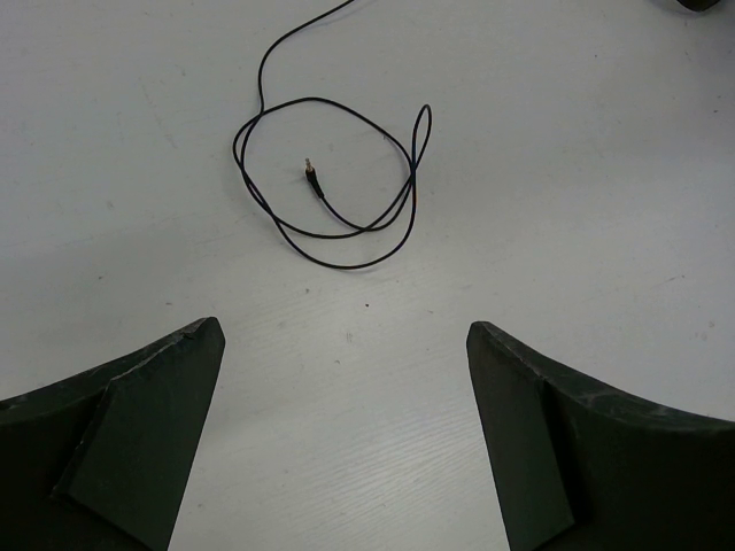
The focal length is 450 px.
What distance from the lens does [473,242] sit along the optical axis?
367 millimetres

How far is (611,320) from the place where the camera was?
1.239 ft

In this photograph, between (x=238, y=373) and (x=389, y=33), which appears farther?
(x=389, y=33)

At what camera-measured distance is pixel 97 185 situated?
1.027ft

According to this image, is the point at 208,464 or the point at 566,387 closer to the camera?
the point at 566,387

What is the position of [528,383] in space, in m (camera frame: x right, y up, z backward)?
(0.036, -0.022, -0.096)

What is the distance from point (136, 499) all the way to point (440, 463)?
25.9 cm

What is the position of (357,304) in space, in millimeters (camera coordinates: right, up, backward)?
(-1, -18, -333)

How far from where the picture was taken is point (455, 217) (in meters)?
0.369

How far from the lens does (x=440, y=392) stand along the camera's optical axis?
13.00 inches

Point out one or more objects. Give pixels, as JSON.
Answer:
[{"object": "cord", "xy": [261, 80]}]

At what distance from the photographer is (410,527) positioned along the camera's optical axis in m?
0.302

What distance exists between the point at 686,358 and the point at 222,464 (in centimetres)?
38.6

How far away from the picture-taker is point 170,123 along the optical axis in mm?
336

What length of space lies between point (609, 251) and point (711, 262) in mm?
112

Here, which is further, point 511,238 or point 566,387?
point 511,238

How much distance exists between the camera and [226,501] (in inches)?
11.11

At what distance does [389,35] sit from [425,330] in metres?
0.266
